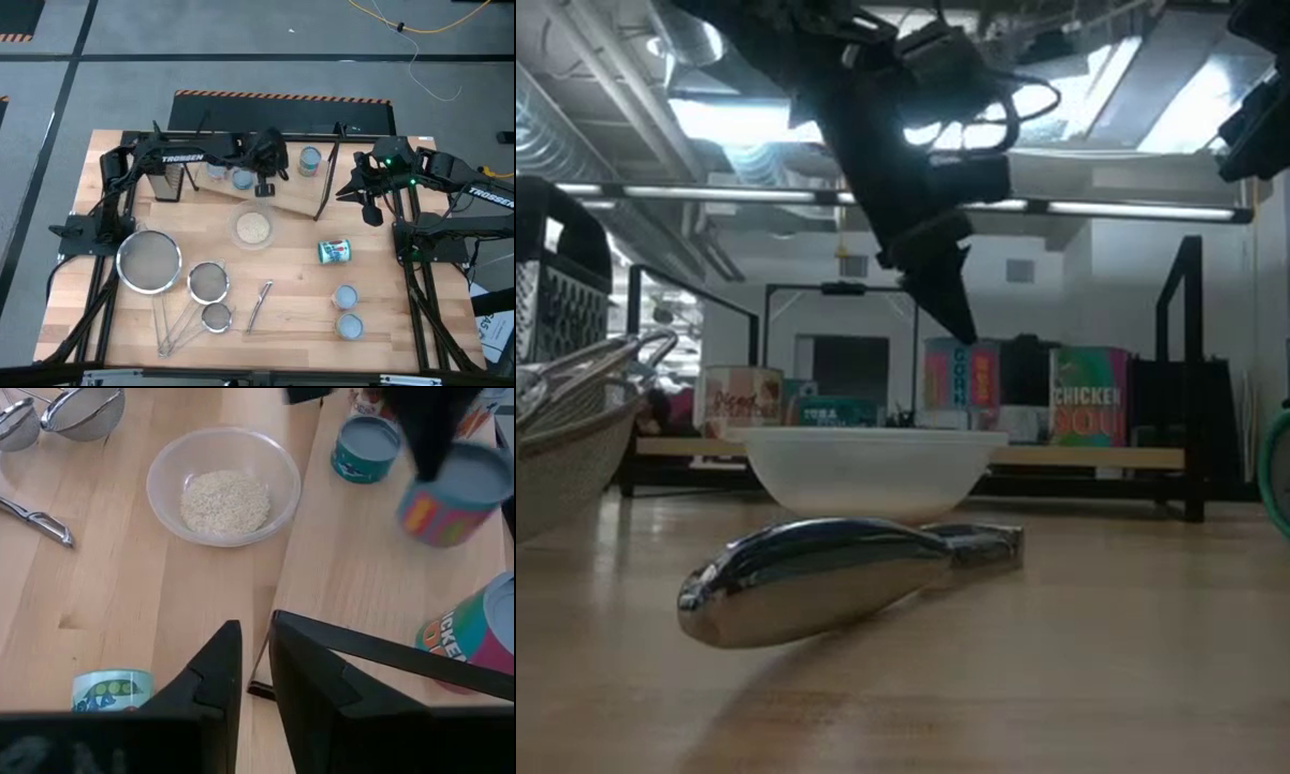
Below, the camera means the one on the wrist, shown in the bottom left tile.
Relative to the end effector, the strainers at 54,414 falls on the left.
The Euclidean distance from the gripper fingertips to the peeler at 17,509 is 36.9 cm.
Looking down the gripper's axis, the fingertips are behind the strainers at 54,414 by 37.0 cm.
